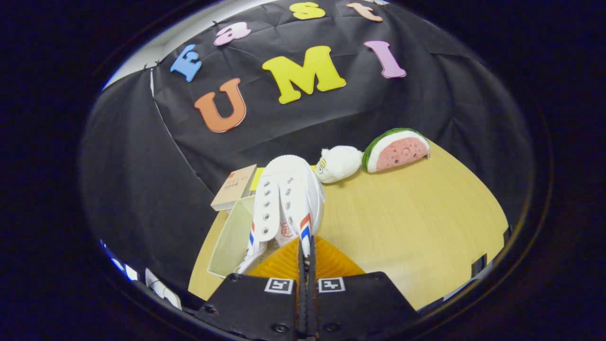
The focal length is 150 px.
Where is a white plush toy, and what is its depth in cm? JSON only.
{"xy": [339, 162], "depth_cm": 54.9}
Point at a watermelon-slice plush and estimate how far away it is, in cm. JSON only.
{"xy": [400, 146], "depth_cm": 47.3}
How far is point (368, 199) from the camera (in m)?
0.47
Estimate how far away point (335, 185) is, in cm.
60.1
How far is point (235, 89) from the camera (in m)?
0.62
